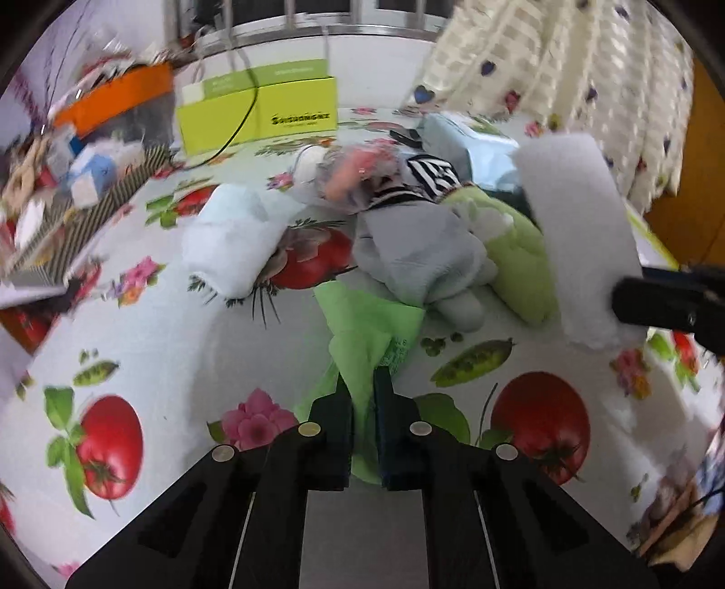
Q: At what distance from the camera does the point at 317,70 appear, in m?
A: 0.32 m.
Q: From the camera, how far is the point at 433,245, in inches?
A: 5 in.
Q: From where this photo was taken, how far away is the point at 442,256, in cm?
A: 13 cm.
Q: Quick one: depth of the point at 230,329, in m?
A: 0.15 m.
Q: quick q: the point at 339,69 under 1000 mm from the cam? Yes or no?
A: Yes.
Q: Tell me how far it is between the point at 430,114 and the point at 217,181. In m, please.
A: 0.27 m.
